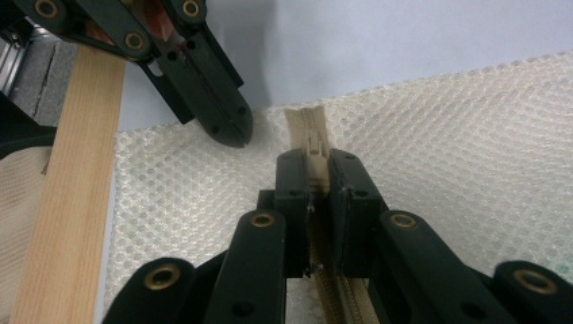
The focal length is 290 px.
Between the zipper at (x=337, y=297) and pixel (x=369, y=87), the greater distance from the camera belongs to pixel (x=369, y=87).
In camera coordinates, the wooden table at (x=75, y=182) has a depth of 148 millimetres.
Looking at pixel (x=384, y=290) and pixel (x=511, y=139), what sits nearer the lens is pixel (x=384, y=290).
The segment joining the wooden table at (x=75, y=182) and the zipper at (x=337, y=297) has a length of 140 millimetres.
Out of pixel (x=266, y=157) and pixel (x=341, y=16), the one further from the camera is pixel (x=341, y=16).
